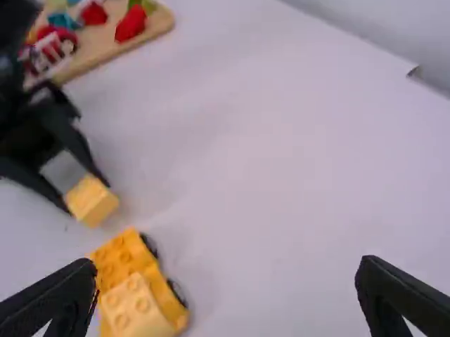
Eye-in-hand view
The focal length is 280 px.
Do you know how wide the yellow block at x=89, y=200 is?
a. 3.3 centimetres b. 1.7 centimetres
a.
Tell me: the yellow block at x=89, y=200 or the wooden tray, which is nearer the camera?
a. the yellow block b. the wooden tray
a.
